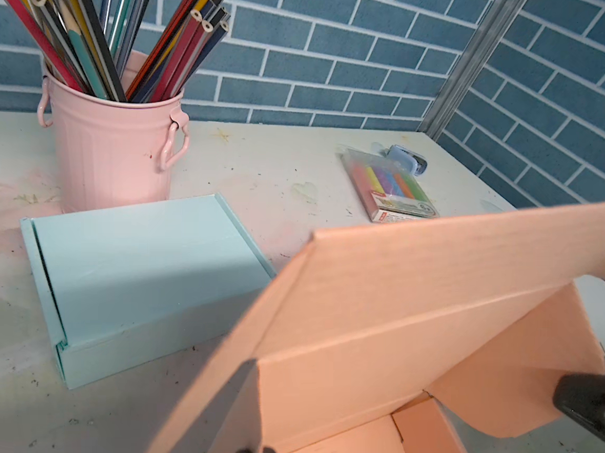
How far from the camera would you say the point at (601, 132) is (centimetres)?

63.9 centimetres

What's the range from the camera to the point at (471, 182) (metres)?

0.686 metres

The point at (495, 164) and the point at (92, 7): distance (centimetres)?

75.2 centimetres

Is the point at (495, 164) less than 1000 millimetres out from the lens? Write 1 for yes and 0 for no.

1

